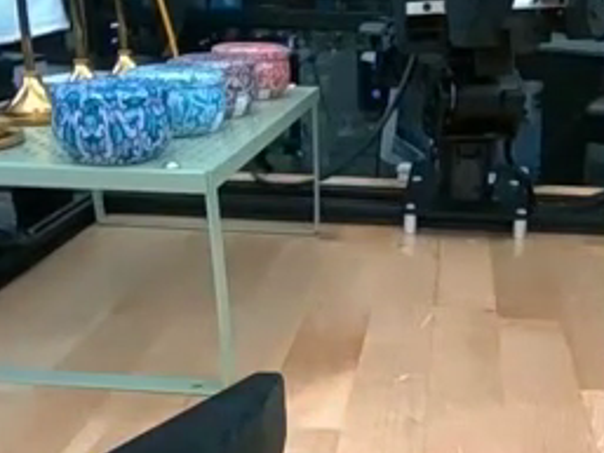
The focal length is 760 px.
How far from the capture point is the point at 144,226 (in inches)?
30.16

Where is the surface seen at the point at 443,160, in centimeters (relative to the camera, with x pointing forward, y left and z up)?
(72.5, -13.6, 6.3)

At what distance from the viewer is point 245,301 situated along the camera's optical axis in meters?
0.588

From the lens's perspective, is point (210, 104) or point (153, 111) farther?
point (210, 104)

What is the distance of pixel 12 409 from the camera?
17.81 inches

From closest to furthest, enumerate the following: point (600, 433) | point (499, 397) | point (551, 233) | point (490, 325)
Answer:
point (600, 433)
point (499, 397)
point (490, 325)
point (551, 233)

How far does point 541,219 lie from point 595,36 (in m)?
0.229

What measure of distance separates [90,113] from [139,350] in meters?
0.167

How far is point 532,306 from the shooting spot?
0.561 meters

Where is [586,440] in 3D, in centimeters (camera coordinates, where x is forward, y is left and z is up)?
(39.3, -15.5, -11.7)

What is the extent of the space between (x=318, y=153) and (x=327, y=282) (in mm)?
180

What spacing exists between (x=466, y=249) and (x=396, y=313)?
0.503ft

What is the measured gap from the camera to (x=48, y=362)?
50.4 centimetres

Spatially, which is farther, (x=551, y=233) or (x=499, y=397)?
(x=551, y=233)

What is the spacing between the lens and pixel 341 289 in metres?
0.602

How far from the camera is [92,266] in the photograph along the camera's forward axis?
26.19 inches

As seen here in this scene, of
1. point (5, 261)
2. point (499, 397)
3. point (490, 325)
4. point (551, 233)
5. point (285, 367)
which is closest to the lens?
point (499, 397)

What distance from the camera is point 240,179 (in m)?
0.812

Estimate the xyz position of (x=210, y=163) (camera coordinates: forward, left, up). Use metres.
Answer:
(0.435, 0.049, 0.034)

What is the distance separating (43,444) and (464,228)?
452 millimetres

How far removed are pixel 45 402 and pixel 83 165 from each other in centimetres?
14.1

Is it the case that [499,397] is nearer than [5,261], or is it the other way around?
[499,397]

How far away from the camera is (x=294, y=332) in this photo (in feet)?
1.758
